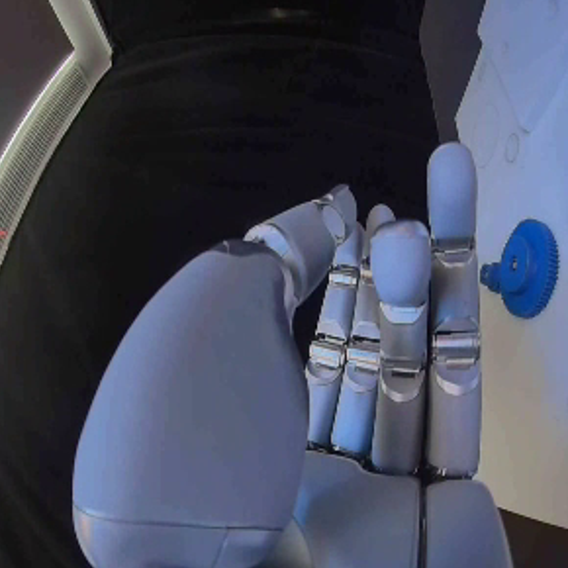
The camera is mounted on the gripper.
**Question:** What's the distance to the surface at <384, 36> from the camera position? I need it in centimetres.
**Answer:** ~92.4 centimetres.

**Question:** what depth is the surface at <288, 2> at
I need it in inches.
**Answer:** ~38.3 inches.

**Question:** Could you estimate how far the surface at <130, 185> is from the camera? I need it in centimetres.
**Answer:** ~79.9 centimetres.

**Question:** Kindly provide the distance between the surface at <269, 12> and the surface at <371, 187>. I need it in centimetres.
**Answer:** ~91.2 centimetres.

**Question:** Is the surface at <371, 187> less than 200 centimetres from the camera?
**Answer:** Yes.

